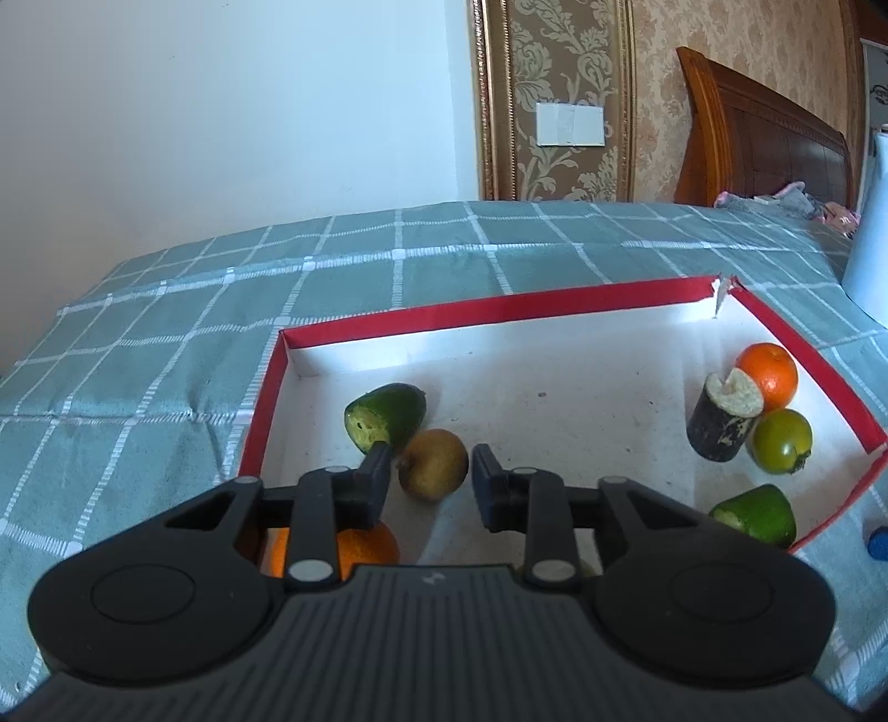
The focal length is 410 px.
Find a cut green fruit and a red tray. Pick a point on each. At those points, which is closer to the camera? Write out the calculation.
Cut green fruit: at (386, 414), depth ≈ 17.9 cm
Red tray: at (500, 311), depth ≈ 24.4 cm
Depths: 17.9 < 24.4
Closer: cut green fruit
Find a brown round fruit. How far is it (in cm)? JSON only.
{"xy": [433, 464], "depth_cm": 15.4}
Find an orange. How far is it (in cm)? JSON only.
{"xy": [361, 547], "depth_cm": 11.6}
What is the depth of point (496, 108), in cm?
64.7
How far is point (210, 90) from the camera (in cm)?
54.3
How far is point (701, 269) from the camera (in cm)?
34.9
